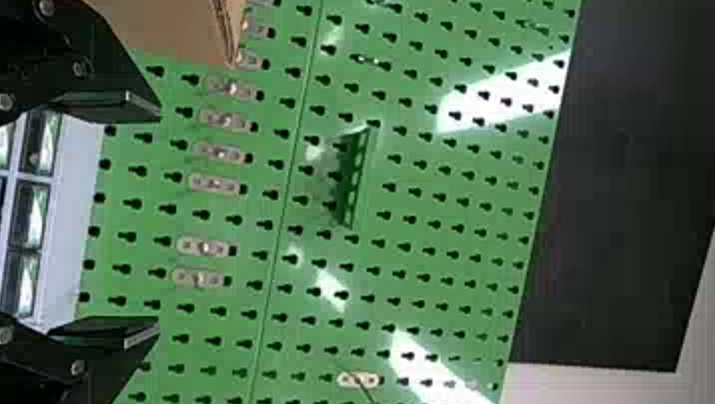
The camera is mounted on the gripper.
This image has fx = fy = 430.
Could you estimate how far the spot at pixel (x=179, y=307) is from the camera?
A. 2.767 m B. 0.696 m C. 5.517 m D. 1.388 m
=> B. 0.696 m
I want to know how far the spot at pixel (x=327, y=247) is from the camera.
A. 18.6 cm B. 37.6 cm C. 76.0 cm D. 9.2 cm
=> C. 76.0 cm
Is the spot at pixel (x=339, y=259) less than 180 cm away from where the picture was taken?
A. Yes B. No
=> A. Yes
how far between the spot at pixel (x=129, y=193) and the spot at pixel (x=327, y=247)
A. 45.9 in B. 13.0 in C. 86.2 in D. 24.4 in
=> B. 13.0 in
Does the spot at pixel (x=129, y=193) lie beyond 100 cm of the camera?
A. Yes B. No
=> B. No
